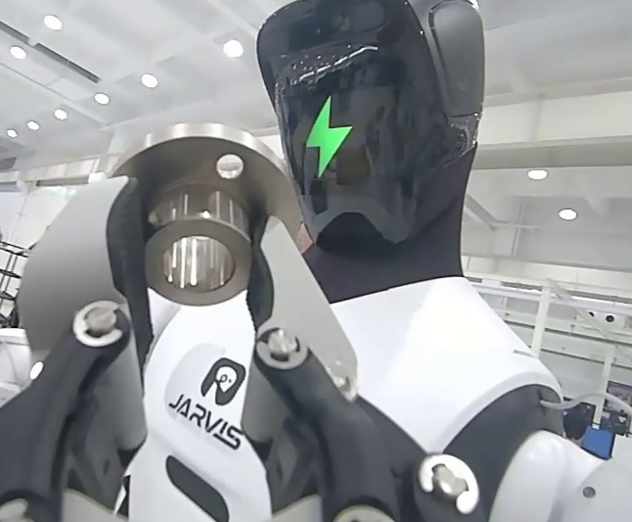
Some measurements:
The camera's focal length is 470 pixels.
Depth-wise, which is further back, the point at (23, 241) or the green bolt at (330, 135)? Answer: the point at (23, 241)
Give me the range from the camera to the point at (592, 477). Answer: approx. 28.3 cm
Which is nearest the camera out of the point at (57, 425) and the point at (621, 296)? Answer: the point at (57, 425)
